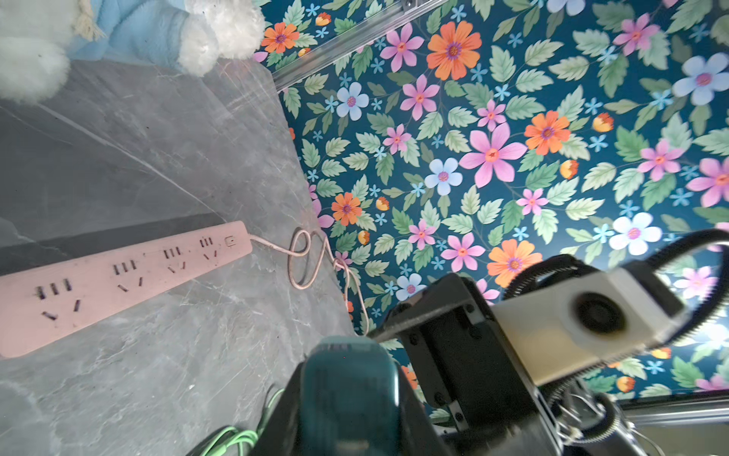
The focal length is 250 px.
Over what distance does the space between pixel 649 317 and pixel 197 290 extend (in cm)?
35.7

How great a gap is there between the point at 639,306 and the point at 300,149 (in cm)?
69.0

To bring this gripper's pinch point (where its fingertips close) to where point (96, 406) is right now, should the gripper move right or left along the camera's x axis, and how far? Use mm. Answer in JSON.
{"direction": "left", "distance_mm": 188}

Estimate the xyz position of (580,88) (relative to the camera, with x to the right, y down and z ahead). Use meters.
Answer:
(0.490, -0.283, 0.545)

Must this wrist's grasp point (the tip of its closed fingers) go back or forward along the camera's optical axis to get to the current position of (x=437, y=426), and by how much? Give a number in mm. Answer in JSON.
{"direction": "forward", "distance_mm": 75}

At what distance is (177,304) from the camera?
0.26 metres

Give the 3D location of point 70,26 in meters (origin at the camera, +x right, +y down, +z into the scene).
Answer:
(-0.191, -0.129, 0.172)

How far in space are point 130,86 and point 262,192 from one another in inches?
8.62

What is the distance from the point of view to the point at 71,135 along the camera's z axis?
21.5cm

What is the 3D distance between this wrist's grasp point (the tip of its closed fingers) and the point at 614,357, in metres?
0.13

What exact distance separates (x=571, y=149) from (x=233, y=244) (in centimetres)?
70.6

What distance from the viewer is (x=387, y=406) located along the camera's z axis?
0.215ft

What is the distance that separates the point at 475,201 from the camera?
0.63 metres

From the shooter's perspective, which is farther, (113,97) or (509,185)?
(509,185)

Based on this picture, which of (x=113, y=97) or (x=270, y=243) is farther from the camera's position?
(x=270, y=243)

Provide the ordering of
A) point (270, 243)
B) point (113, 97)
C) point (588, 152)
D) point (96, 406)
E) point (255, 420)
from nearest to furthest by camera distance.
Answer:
point (96, 406), point (113, 97), point (255, 420), point (270, 243), point (588, 152)

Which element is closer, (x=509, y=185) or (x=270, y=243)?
(x=270, y=243)

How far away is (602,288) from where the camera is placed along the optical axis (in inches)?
4.97

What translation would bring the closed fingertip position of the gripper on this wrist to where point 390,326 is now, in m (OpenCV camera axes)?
(0.024, 0.008, 0.068)

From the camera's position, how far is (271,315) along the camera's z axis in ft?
1.30

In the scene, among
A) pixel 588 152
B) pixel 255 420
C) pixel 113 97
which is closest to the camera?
pixel 113 97

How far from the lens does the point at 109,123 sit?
0.808 ft

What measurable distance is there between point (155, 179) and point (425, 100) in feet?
1.88

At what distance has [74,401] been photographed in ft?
0.58

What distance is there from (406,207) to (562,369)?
54.2 cm

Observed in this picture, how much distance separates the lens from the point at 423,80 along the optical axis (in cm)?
61.3

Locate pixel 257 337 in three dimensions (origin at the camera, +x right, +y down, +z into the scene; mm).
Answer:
(-133, 142, 357)
